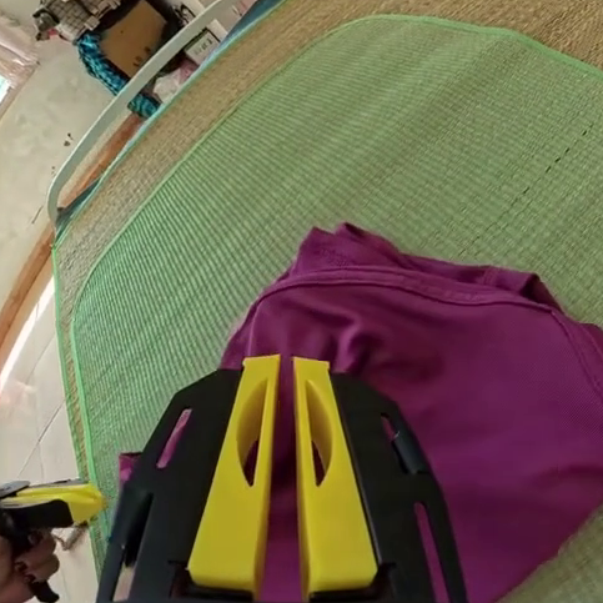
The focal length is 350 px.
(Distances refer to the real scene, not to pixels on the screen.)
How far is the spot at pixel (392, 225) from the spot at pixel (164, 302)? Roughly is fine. 28 centimetres
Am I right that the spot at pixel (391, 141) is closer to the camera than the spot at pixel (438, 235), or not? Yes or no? no
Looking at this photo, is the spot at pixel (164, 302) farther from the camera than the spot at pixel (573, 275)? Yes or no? yes
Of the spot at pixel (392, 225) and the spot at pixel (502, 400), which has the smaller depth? the spot at pixel (502, 400)
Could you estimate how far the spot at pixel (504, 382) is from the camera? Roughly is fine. 18 centimetres
